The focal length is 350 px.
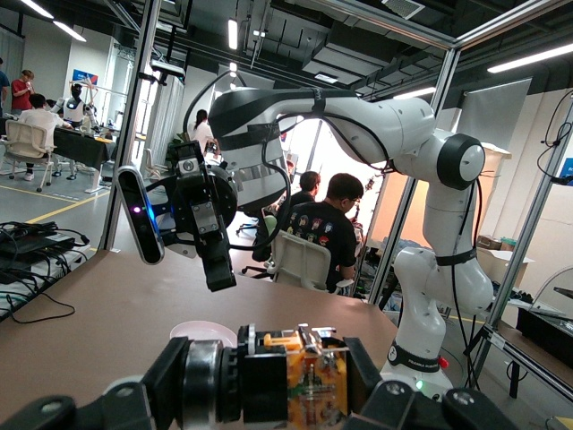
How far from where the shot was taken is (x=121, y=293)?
110.5cm

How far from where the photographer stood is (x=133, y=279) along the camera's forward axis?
4.008 ft

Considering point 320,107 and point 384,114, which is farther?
point 384,114

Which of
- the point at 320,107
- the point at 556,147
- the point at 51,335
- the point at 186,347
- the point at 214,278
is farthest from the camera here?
the point at 556,147

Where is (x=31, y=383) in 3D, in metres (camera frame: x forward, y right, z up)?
(0.667, -0.499, -0.319)

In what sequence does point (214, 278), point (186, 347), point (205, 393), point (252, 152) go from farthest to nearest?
point (252, 152)
point (214, 278)
point (186, 347)
point (205, 393)

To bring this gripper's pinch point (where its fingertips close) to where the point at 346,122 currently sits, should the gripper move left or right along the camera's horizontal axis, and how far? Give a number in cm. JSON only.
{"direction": "right", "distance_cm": 10.9}

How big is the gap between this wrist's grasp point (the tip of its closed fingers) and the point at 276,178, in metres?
0.394

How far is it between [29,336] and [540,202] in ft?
6.630

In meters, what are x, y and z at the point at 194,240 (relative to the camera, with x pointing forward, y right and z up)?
(0.380, -0.104, -0.024)

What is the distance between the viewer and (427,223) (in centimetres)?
79.8

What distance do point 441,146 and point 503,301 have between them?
1467 mm

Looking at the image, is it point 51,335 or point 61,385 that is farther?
point 51,335

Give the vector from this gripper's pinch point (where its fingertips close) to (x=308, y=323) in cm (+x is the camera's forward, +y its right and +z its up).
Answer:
(108.2, 7.9, -31.5)

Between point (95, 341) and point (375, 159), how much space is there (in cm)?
77.5

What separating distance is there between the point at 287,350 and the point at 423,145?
0.635 metres

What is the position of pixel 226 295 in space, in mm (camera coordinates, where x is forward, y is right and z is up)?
(1301, -234, -286)

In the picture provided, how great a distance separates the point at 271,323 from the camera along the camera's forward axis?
1.173m

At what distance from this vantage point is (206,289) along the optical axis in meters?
1.299

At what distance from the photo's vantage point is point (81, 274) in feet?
3.800

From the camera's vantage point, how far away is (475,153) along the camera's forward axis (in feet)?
2.144

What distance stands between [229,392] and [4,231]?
4.261ft

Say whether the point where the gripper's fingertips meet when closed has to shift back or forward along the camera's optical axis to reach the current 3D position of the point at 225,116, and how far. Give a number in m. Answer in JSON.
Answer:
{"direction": "forward", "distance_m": 0.355}

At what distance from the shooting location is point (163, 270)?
136.2 centimetres

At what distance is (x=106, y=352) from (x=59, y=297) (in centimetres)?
29.9

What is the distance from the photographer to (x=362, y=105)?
0.604 meters
